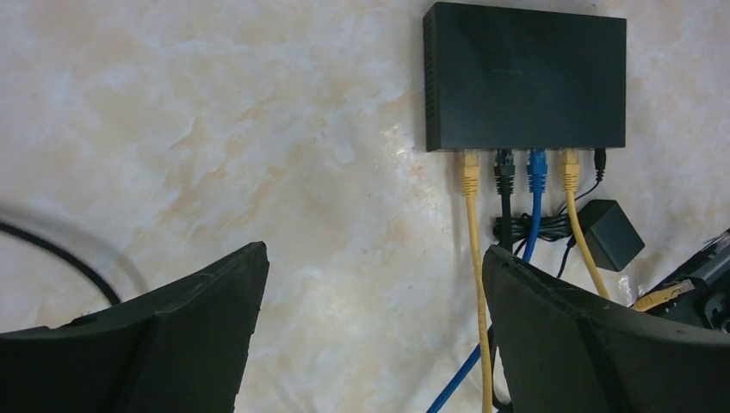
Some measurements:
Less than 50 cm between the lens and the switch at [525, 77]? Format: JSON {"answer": true}
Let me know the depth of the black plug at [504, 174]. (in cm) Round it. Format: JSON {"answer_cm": 28}
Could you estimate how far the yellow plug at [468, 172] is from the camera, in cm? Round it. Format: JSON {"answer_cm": 27}
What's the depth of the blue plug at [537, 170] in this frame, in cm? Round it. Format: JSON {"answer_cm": 28}
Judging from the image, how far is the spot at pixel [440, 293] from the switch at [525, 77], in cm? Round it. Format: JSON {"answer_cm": 17}
